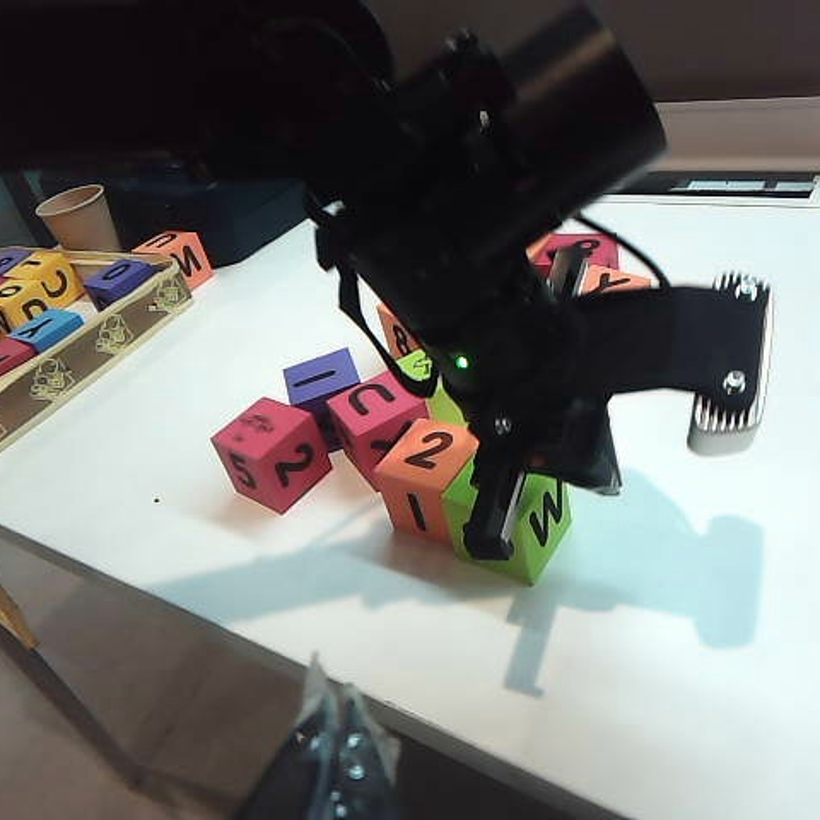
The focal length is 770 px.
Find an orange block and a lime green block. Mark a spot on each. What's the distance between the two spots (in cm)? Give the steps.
Orange block: pixel (426, 460), depth ≈ 44.5 cm
Lime green block: pixel (544, 516), depth ≈ 41.2 cm
Offset in the image plane ≈ 6.8 cm
Depth offset = 44.5 - 41.2 = 3.3 cm
Straight-line distance = sqrt(offset in the image plane^2 + depth offset^2) = sqrt(6.8^2 + 3.3^2) = 7.6 cm
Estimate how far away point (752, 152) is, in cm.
76.3
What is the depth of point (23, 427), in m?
0.674
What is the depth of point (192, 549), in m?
0.508
